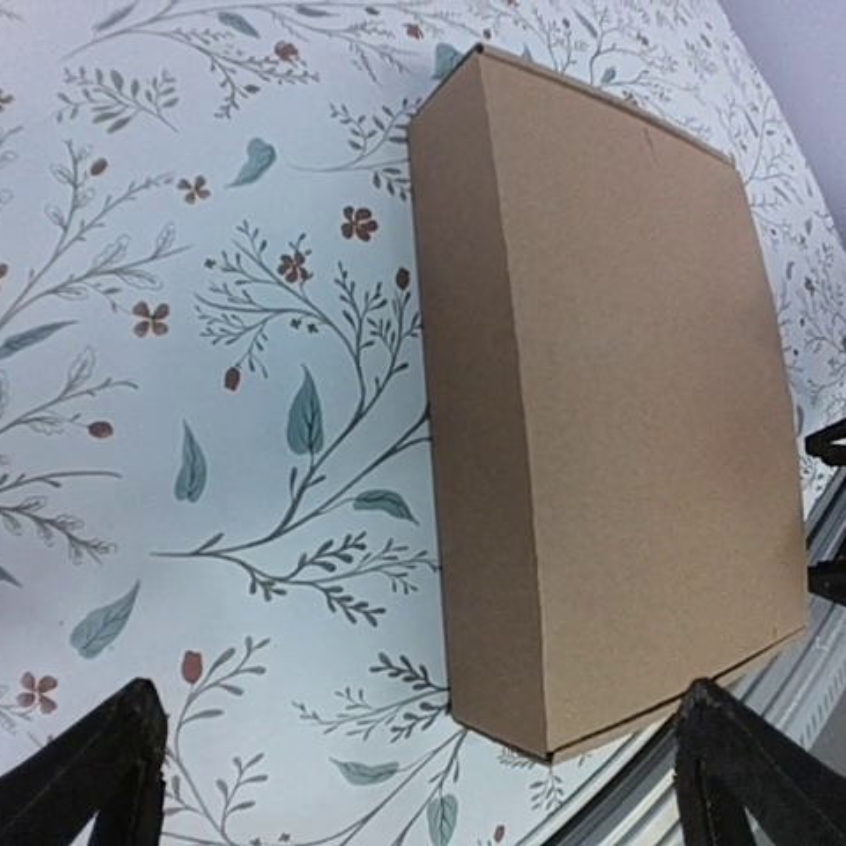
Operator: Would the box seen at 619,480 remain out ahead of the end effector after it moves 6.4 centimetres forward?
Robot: Yes.
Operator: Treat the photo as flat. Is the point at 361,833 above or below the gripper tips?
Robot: The point at 361,833 appears below the gripper tips in the photo.
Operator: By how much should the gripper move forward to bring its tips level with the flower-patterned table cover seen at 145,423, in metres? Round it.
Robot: 0.11 metres forward.
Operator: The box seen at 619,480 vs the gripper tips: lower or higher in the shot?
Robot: In the shot, the box seen at 619,480 appears higher than the gripper tips.
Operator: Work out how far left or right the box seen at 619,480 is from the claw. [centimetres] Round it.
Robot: Estimate: 7 centimetres to the right.
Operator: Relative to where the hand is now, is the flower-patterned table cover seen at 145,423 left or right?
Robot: Looks like left.
